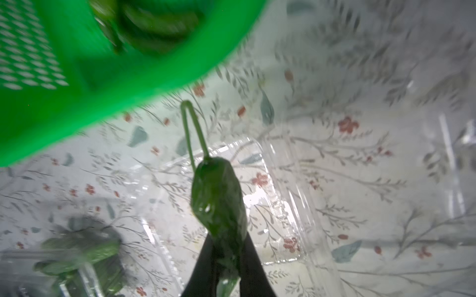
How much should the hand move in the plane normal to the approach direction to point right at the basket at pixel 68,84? Left: 18.4 cm, up: 6.2 cm.
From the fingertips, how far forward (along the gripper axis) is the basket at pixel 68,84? 13.2 cm.
